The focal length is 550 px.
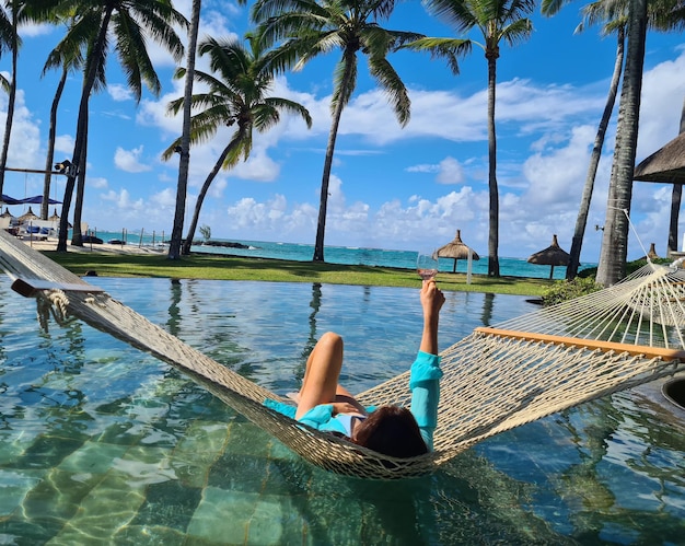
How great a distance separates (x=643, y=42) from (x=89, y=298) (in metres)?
8.35

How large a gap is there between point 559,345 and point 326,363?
3.81ft

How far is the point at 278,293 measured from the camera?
850cm

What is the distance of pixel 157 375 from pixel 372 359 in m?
1.83

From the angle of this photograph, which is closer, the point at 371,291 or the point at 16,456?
the point at 16,456

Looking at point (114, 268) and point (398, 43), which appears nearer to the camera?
point (114, 268)

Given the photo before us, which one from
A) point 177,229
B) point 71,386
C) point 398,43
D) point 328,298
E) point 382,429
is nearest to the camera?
point 382,429

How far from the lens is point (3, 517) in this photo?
188 cm

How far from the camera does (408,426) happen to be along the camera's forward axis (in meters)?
1.89

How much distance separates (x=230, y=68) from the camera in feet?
54.2

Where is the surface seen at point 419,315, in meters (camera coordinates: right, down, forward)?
(1.03, 0.57, 7.30)

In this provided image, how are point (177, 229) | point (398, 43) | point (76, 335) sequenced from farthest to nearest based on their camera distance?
1. point (398, 43)
2. point (177, 229)
3. point (76, 335)

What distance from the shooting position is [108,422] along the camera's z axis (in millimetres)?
2838

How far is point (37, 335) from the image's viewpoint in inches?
186

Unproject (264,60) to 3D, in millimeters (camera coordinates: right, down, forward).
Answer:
(-2232, -6055, 15648)

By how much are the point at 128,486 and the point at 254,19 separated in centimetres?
1531

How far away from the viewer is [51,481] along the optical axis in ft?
7.09

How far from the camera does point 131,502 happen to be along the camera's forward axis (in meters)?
2.05

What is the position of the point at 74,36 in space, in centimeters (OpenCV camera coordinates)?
(-664, -587, 1362)

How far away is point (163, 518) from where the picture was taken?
195cm

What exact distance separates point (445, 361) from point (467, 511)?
112 cm

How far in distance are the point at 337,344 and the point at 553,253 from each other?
1629 centimetres
